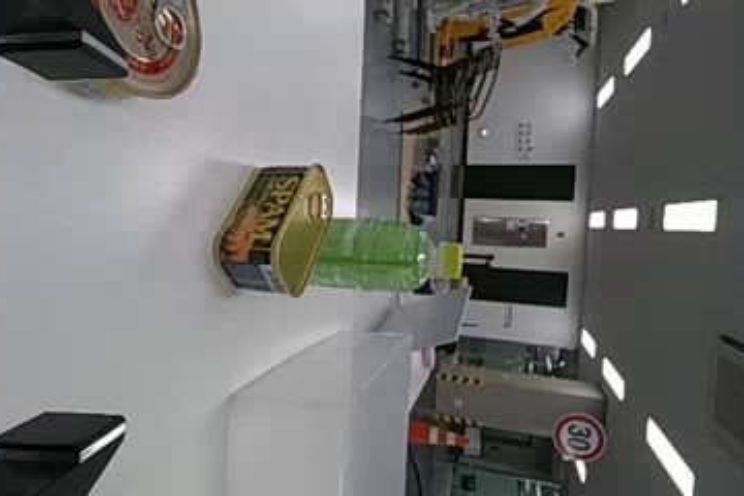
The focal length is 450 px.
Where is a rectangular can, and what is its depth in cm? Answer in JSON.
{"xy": [269, 236], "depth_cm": 29.2}
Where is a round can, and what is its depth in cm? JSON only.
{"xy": [153, 25], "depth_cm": 20.1}
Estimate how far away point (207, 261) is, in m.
0.295
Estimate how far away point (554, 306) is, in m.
7.433
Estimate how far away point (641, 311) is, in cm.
512.2
